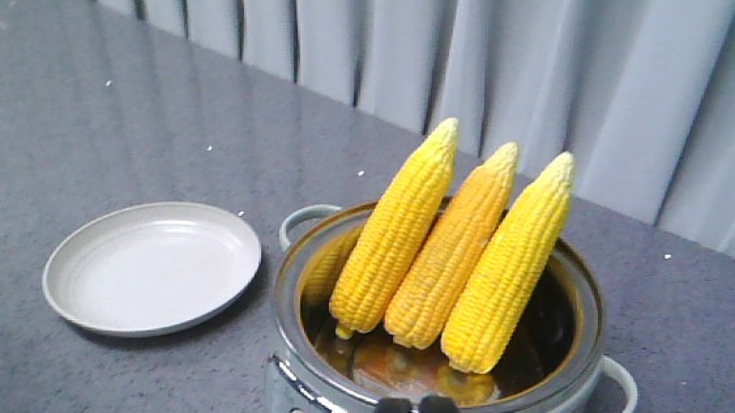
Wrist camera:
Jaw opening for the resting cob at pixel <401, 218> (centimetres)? Looks like 4.4 centimetres.
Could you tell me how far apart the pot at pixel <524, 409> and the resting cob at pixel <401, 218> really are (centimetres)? Looks like 18.3 centimetres.
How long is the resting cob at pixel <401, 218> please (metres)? I'd put the resting cob at pixel <401, 218> at 0.195 metres.
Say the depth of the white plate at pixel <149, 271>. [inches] It's about 25.7 inches away.
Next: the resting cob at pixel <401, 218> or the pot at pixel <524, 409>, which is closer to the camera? The pot is closest.
